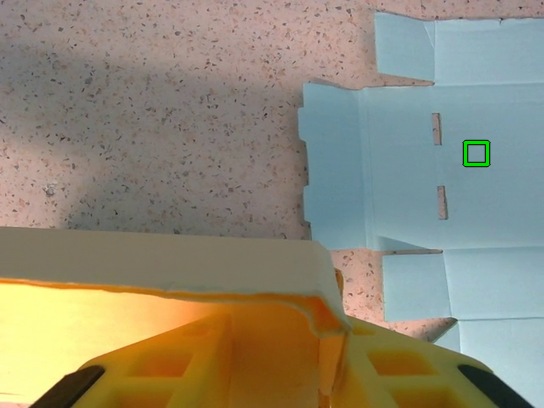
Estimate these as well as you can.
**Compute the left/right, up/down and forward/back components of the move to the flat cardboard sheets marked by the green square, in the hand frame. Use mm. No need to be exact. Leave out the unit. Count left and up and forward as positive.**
[-121, +13, +126]

